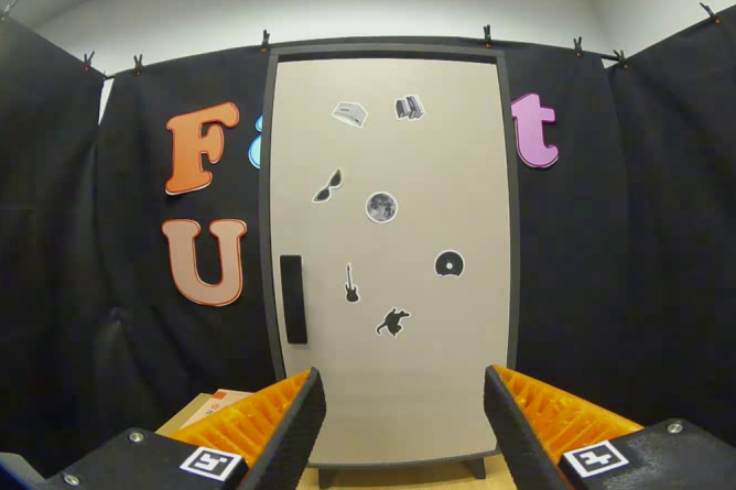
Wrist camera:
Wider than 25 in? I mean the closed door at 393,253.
no
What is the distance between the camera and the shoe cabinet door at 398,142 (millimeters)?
approximately 532 mm
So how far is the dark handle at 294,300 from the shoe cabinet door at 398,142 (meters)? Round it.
approximately 0.31 m
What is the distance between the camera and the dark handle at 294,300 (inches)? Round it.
approximately 19 in
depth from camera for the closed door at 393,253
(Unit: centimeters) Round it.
approximately 52 cm
